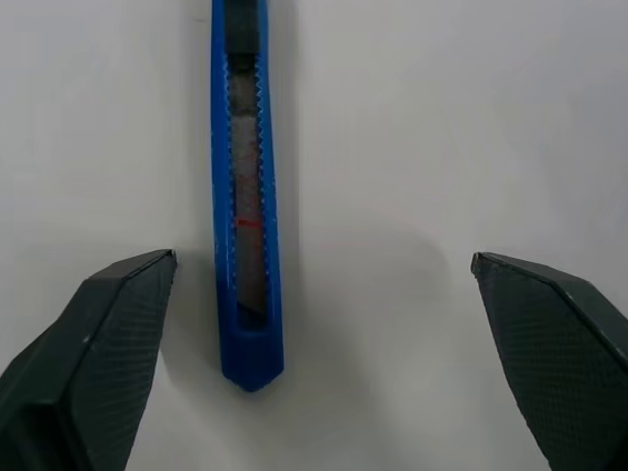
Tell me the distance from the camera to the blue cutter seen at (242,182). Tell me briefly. 10 cm.
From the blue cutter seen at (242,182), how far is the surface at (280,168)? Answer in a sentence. I'd say 1 cm.
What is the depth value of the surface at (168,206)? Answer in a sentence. It's roughly 10 cm from the lens.
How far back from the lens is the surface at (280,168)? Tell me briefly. Depth: 11 cm.
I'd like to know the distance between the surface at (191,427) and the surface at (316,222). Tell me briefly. About 5 cm, straight-line.
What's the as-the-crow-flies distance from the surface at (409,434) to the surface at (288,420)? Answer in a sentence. I get 3 cm.
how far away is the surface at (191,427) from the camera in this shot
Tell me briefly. Roughly 10 cm from the viewpoint.
